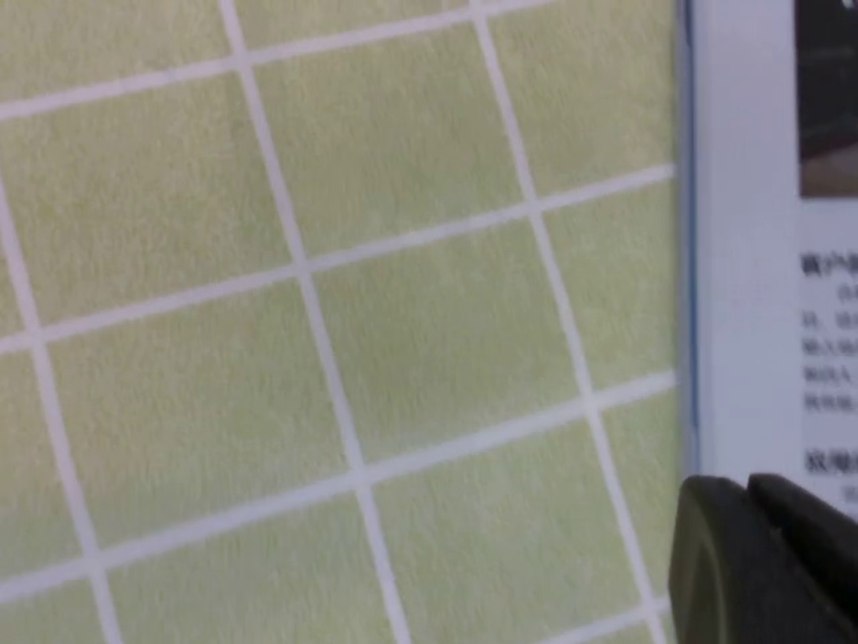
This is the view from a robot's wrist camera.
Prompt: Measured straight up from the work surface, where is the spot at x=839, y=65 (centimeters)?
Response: Its height is 1.6 centimetres.

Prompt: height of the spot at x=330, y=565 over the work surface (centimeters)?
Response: It's 0.0 centimetres up.

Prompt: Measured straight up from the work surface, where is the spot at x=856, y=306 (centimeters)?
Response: It's 1.5 centimetres up.

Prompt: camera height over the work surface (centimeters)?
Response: It's 17.6 centimetres up.

